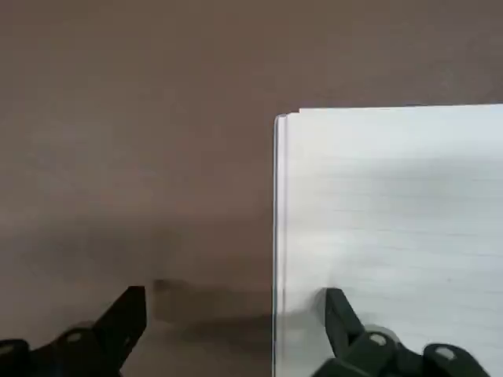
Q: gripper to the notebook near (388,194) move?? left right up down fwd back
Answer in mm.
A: Right: 70 millimeters, up: 52 millimeters and back: 10 millimeters
